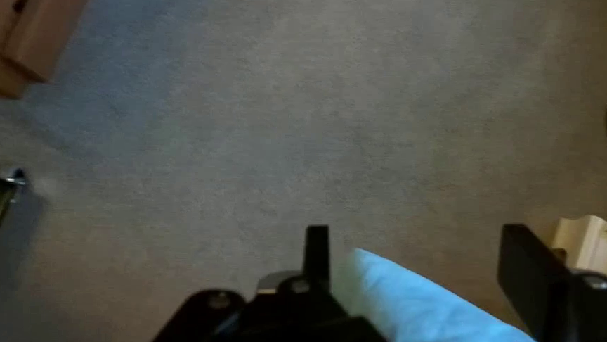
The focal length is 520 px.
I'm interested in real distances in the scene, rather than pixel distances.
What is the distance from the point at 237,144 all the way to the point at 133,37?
0.290m

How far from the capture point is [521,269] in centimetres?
14.8

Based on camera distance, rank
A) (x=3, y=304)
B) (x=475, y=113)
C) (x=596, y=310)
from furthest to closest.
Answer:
(x=475, y=113), (x=3, y=304), (x=596, y=310)

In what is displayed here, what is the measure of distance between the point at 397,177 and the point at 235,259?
36.9 cm

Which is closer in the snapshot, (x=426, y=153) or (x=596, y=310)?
(x=596, y=310)

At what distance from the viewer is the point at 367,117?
1067 millimetres

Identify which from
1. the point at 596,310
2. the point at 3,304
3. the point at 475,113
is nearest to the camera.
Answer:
the point at 596,310

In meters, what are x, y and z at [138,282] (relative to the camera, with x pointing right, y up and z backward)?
(-0.317, -0.214, -0.997)

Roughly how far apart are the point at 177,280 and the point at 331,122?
438 mm

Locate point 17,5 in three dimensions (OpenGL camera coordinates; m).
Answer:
(-0.489, 0.284, -0.918)

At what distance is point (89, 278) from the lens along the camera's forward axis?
98.7 cm

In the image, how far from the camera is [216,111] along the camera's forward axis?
1038 millimetres

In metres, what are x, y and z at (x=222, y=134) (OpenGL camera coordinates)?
(-0.160, 0.072, -1.035)

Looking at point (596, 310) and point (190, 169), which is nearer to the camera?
point (596, 310)

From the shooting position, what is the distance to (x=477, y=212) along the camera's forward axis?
1.079 metres

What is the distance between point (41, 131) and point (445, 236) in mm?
822

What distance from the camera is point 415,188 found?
3.504ft

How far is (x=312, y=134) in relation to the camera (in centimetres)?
105.4

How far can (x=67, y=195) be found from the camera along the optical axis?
993mm

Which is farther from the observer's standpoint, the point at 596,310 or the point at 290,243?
the point at 290,243

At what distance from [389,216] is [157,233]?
464 millimetres

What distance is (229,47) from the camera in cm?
105.2

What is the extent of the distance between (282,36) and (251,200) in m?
0.340
